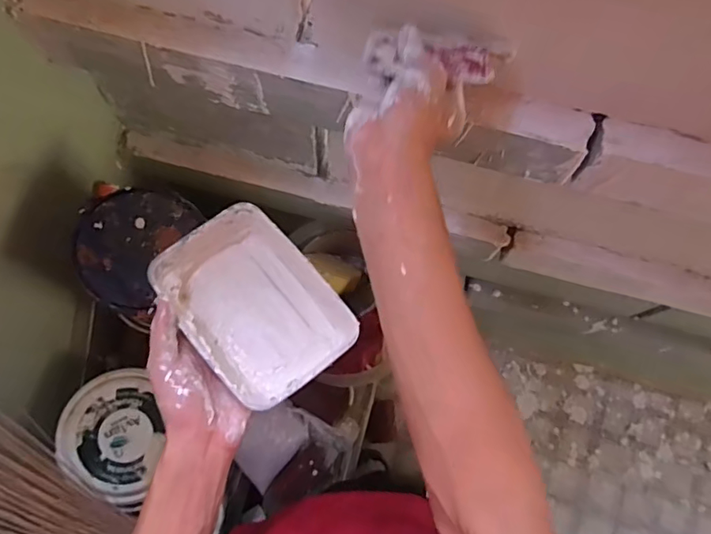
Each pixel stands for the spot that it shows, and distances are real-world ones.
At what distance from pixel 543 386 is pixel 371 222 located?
51.29 inches

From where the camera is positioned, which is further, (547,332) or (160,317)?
(547,332)

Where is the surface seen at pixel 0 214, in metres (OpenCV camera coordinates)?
(-0.384, -0.057, 0.574)

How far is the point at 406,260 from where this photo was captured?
0.34 metres

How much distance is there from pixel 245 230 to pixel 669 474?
1.45 meters

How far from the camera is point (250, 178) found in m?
0.78

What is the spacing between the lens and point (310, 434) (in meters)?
0.89

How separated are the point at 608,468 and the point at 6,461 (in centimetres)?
141.5

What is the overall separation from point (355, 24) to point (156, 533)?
0.44 m

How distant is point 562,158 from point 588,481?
4.030 feet

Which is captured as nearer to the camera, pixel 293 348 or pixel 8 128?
pixel 293 348

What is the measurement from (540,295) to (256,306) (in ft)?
2.24

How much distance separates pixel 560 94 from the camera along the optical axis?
0.49 metres

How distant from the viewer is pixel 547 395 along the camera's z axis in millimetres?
1483

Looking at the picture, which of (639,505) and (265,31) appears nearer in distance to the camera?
(265,31)

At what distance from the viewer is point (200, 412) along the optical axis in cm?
39.6

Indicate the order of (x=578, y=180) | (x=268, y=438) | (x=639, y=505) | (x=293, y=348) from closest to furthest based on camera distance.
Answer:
(x=293, y=348), (x=578, y=180), (x=268, y=438), (x=639, y=505)

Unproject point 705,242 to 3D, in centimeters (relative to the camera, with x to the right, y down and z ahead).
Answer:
(43.6, -3.1, 66.1)

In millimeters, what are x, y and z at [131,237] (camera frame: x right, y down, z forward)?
(-262, -35, 620)

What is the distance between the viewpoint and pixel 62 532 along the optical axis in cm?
59.5

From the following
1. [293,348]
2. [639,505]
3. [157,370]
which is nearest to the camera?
[157,370]

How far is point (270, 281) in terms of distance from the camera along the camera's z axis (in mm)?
500

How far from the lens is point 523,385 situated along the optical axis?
1475mm
